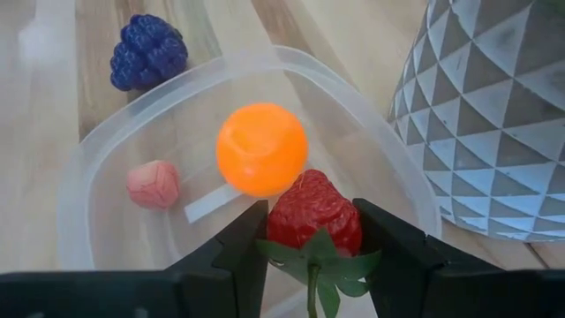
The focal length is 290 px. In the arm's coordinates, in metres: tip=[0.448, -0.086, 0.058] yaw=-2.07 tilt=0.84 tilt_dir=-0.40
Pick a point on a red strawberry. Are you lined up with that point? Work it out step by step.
Red strawberry: pixel (314, 215)
Spot straight below the gripper: (310, 209)
Offset right in the picture: about 0.001 m
Offset up in the picture: about -0.008 m
Picture right, in the arm's axes = (cos(yaw), sin(yaw)) = (cos(-2.07), sin(-2.07)) = (-0.479, -0.878)
Picture up, in the arm's axes = (-sin(yaw), cos(yaw)) = (0.878, -0.479)
Move = offset right * picture right + offset up * picture up = 0.001 * (-0.479, -0.878) + (-0.008) * (0.878, -0.479) = (-0.008, 0.003) m
New position = tip + move = (0.448, -0.086) + (-0.008, 0.003) = (0.440, -0.083) m
Distance to move = sqrt((-0.008)^2 + 0.003^2) = 0.009 m
Lined up (within 0.02 m)? 0.009 < 0.02, so yes
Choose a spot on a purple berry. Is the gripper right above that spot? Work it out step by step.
Purple berry: pixel (147, 53)
Spot straight below the gripper: (310, 209)
Offset right in the picture: about -0.116 m
Offset up in the picture: about 0.133 m
Picture right, in the arm's axes = (cos(yaw), sin(yaw)) = (cos(-2.07), sin(-2.07)) = (-0.479, -0.878)
Picture up, in the arm's axes = (-sin(yaw), cos(yaw)) = (0.878, -0.479)
Move = offset right * picture right + offset up * picture up = -0.116 * (-0.479, -0.878) + 0.133 * (0.878, -0.479) = (0.172, 0.038) m
New position = tip + move = (0.448, -0.086) + (0.172, 0.038) = (0.620, -0.048) m
Distance to move = sqrt(0.172^2 + 0.038^2) = 0.176 m
Lined up (within 0.02 m)? 0.176 >= 0.02, so no
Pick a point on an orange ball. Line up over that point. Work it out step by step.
Orange ball: pixel (261, 147)
Spot straight below the gripper: (310, 209)
Offset right in the picture: about -0.024 m
Offset up in the picture: about 0.039 m
Picture right, in the arm's axes = (cos(yaw), sin(yaw)) = (cos(-2.07), sin(-2.07)) = (-0.479, -0.878)
Picture up, in the arm's axes = (-sin(yaw), cos(yaw)) = (0.878, -0.479)
Move = offset right * picture right + offset up * picture up = -0.024 * (-0.479, -0.878) + 0.039 * (0.878, -0.479) = (0.046, 0.002) m
New position = tip + move = (0.448, -0.086) + (0.046, 0.002) = (0.494, -0.084) m
Distance to move = sqrt(0.046^2 + 0.002^2) = 0.046 m
Already lined up (within 0.02 m)? 0.046 >= 0.02, so no
